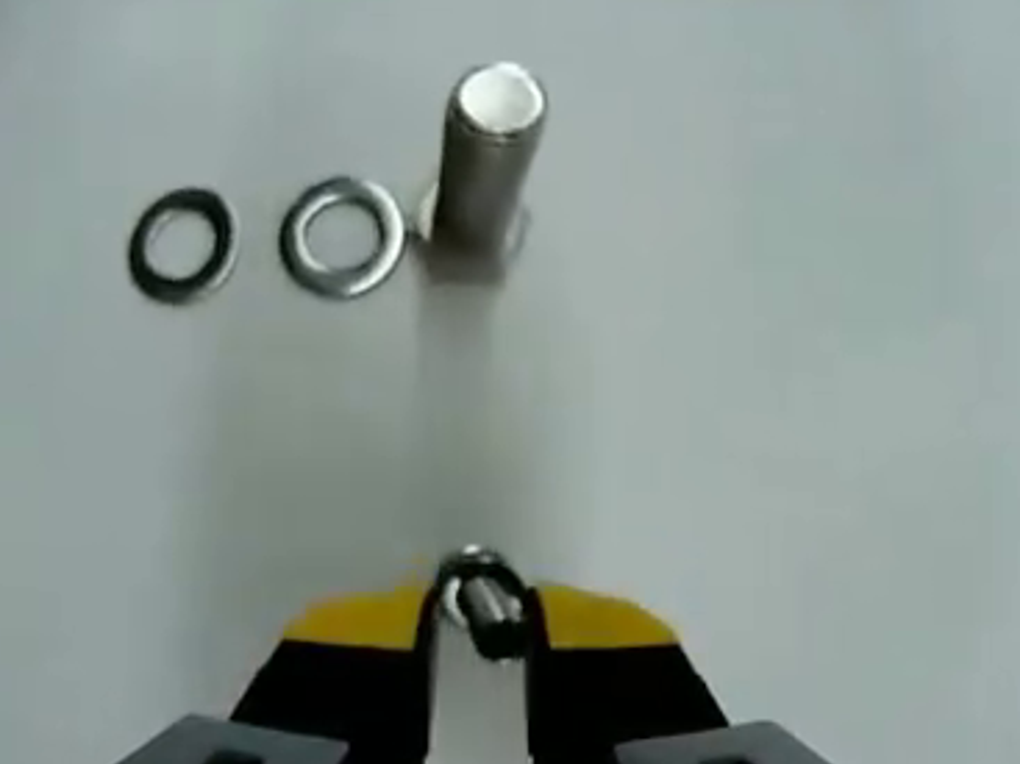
**Question:** Set the gripper width for the small washer near (323, 279): how wide is it?
a) 3.5 centimeters
b) 1.6 centimeters
**Answer:** a

